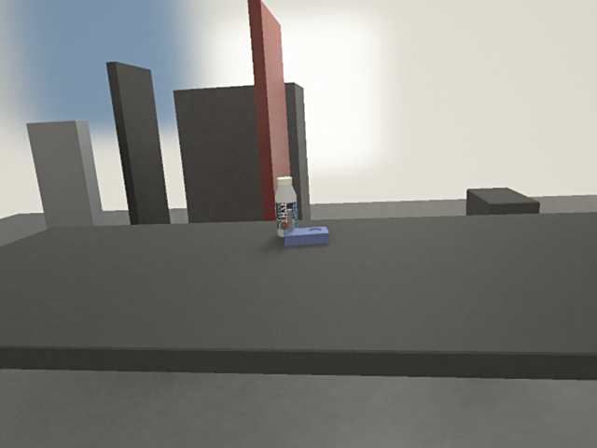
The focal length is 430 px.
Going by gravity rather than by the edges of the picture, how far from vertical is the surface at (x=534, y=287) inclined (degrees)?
90°
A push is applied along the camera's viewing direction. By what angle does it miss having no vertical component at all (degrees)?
13°
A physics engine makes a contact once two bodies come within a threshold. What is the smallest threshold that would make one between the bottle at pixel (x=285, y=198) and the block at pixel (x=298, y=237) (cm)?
1.5 centimeters
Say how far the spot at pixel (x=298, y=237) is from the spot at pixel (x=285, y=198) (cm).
9.5 centimeters
